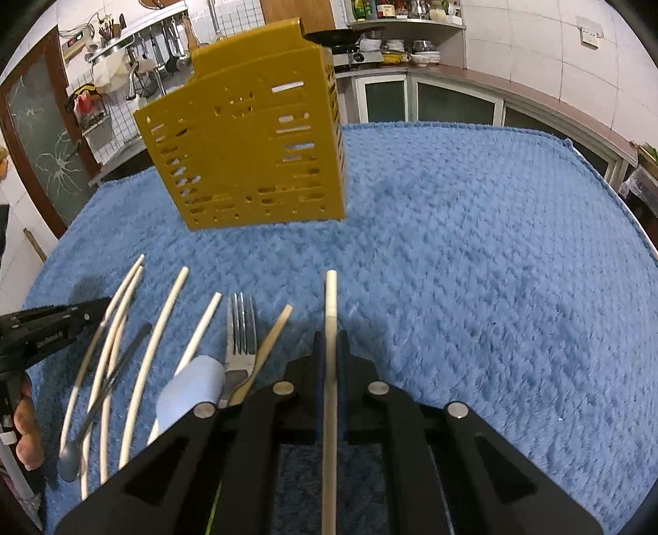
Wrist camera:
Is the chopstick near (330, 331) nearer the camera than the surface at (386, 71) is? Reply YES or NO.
YES.
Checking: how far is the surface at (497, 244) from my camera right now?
16.0 cm.
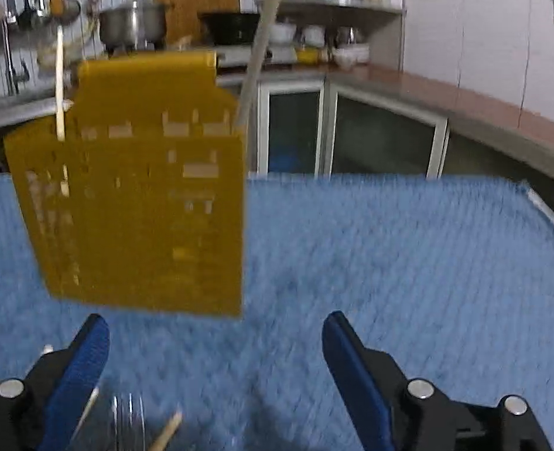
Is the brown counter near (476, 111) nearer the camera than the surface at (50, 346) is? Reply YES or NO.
NO.
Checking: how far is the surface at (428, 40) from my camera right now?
143.4 cm.
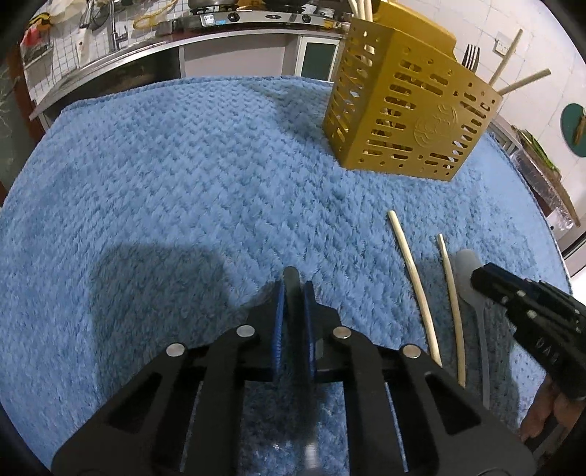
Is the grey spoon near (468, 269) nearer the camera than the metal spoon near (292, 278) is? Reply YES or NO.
NO.
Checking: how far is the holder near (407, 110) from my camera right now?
14.1 cm.
